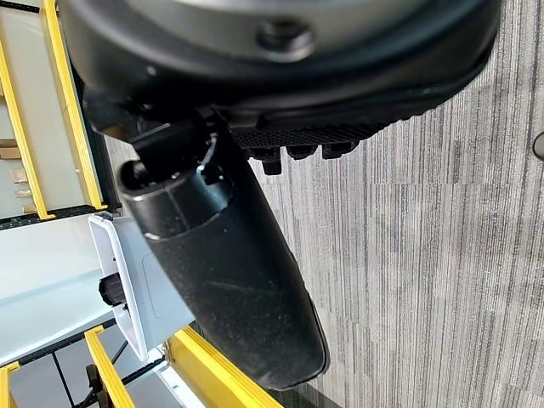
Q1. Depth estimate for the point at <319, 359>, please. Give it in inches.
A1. Around 4.0 inches.

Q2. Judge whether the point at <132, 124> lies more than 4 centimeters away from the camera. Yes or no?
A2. yes

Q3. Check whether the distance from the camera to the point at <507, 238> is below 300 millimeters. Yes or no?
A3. no

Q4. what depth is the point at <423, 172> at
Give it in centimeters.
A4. Depth: 57.0 centimeters.

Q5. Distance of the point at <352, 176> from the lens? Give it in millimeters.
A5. That's 704 millimeters.

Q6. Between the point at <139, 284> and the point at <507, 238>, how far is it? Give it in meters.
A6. Estimated: 0.983 meters.

